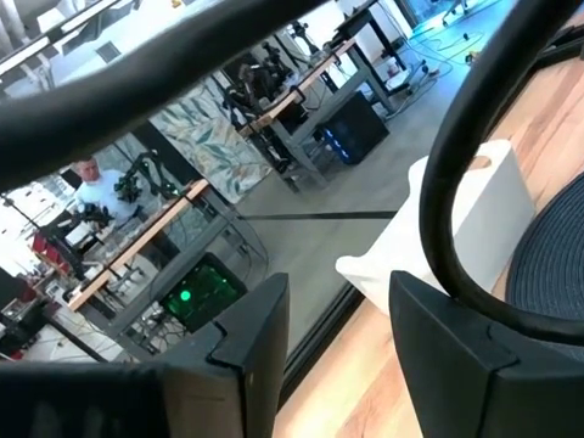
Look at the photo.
| the spot at (65,241) behind the spot at (436,420) (depth) (meters) | 2.9 |
| camera depth of the spot at (263,146) (meters) | 3.9 |
| lens-to-spot at (481,235) distance (meters) | 0.4 |
